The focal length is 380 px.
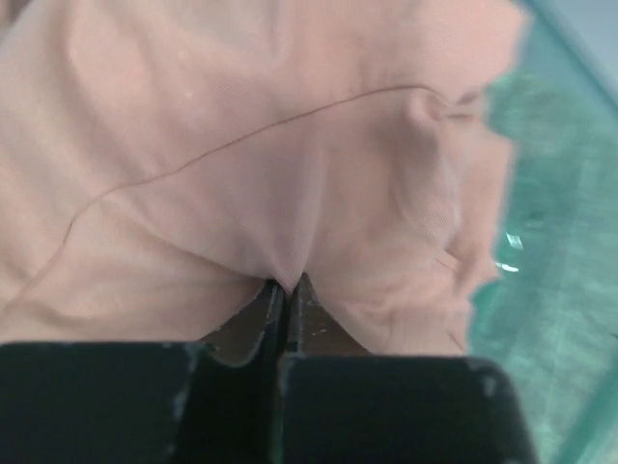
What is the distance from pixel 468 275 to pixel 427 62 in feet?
0.317

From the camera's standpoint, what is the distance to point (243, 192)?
145mm

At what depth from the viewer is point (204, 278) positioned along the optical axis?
0.147 meters

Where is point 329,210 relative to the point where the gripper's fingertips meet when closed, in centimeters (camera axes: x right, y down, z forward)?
(1.5, -2.7, 0.3)

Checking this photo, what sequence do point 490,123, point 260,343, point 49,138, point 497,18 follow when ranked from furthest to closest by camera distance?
point 490,123 > point 497,18 > point 49,138 > point 260,343

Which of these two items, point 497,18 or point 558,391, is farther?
point 558,391

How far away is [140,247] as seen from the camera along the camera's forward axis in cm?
14.0

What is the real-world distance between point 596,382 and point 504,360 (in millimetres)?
109

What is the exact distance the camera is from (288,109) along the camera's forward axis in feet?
0.478

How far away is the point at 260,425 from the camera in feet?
0.210

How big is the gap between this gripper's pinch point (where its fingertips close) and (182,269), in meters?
0.042

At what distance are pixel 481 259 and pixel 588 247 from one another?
0.170 meters

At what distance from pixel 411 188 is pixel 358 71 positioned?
2.01 inches

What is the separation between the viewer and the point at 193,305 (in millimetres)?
147

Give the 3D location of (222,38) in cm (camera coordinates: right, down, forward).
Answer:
(-3.1, -7.2, 13.7)

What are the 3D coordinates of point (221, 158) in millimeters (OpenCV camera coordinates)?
(-33, -29, 144)

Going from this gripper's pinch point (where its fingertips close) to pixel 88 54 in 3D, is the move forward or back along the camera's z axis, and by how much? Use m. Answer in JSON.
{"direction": "back", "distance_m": 0.019}

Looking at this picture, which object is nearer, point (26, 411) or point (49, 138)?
point (26, 411)

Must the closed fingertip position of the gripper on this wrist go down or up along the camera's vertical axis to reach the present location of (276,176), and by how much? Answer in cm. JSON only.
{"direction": "up", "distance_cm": 4.0}

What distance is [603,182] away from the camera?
0.281 metres

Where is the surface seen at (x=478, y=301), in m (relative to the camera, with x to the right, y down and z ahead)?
(0.119, 0.046, 0.263)

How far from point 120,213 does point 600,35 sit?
11.25 inches

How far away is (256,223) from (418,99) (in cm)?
8.0

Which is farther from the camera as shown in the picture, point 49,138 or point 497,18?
point 497,18

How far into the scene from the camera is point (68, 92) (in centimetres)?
13.0

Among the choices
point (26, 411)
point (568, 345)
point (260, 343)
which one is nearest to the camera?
point (26, 411)

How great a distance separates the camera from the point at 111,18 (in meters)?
0.131
